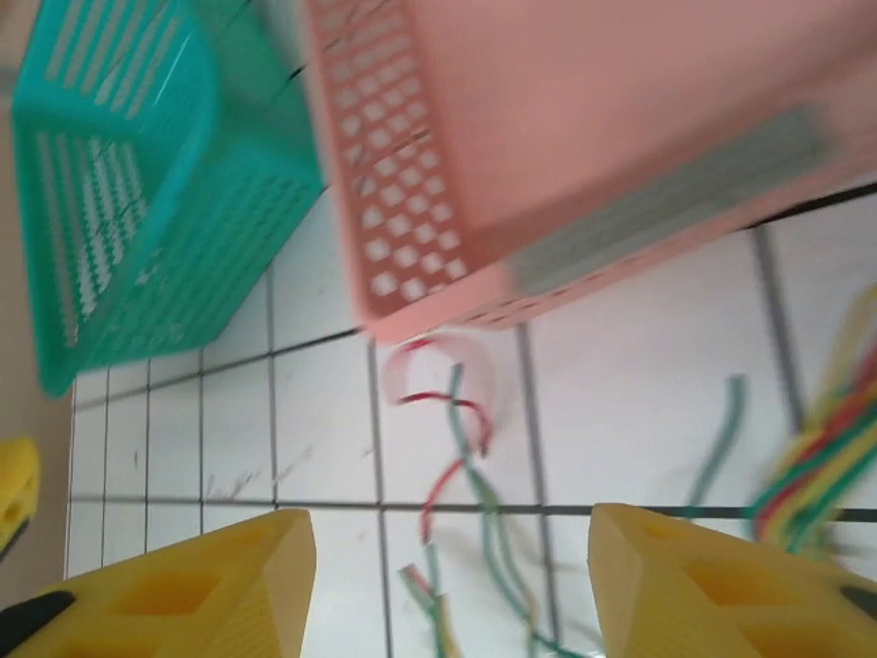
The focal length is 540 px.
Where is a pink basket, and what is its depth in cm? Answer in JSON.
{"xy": [525, 151], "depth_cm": 25.1}
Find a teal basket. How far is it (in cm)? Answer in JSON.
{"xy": [119, 270], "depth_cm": 28.8}
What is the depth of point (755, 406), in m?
0.18
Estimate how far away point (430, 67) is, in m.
0.29
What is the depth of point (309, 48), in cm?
23.6
